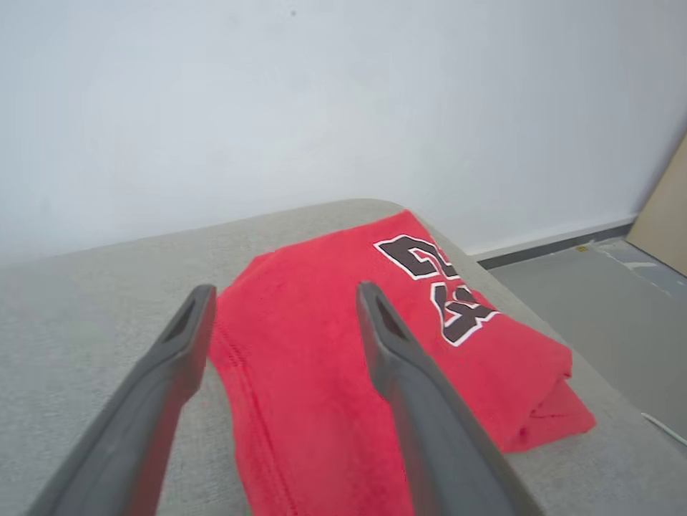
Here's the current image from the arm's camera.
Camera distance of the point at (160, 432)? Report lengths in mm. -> approximately 63 mm
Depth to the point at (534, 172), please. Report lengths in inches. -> approximately 30.2 in
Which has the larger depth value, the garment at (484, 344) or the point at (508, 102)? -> the point at (508, 102)
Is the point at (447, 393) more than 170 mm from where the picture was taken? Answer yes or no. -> no
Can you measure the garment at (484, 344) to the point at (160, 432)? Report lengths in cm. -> approximately 20.8 cm
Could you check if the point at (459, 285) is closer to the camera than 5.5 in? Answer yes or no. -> no
